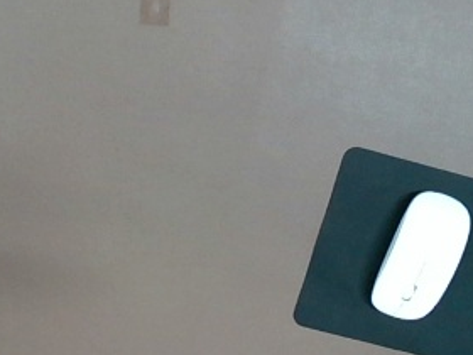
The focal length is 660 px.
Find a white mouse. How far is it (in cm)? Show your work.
Pixel: (426, 247)
Endpoints: (396, 317), (449, 196)
Apparent span = √((449 − 396)² + (317 − 196)²) = 132 px
Actual span ≈ 11.0 cm
Depth = focal length × actual span / apparent span = 660 × 11.0 / 132 = 55.0 cm
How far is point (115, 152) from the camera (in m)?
0.549
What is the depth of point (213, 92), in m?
0.538
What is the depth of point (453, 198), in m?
0.555
